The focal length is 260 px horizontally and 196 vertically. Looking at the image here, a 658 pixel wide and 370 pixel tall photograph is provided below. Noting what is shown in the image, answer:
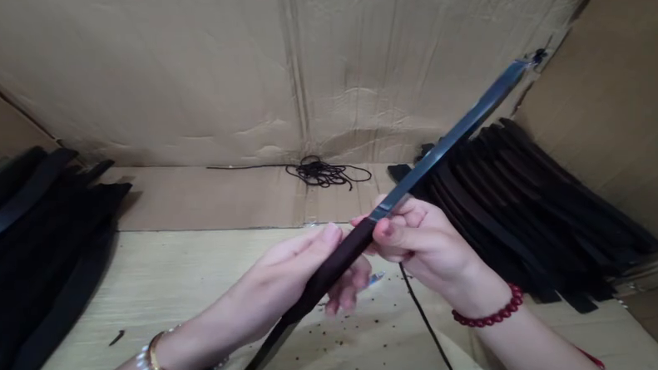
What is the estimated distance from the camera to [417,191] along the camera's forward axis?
0.492 metres

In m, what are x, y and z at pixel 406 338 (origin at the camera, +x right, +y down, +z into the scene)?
(0.094, 0.249, 0.282)

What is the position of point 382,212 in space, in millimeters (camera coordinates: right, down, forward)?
(33, 23, 155)

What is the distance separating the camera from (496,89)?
152 mm

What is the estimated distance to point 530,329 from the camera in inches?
6.71

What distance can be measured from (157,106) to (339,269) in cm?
54.4

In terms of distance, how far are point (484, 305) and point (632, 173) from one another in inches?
13.10

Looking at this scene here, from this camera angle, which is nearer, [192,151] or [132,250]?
[132,250]

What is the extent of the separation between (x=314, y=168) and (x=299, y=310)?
17.91 inches

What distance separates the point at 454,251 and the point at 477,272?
3.5cm

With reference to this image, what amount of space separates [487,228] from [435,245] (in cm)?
25.3

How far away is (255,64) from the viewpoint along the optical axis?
46.1cm

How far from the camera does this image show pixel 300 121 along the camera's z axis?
0.537 m

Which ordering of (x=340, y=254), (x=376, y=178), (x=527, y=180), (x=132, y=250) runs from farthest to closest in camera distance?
(x=376, y=178) > (x=132, y=250) > (x=527, y=180) > (x=340, y=254)

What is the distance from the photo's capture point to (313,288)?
165 mm

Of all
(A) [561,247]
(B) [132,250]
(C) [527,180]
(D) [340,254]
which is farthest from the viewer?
(B) [132,250]

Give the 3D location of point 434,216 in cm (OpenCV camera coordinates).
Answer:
(8.2, 3.2, 19.1)

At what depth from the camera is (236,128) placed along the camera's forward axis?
556 millimetres

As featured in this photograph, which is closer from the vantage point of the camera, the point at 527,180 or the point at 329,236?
the point at 329,236

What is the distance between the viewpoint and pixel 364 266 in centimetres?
18.1

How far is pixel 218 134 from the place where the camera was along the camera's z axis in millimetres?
568

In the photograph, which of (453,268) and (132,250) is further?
(132,250)

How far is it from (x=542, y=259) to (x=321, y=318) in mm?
306
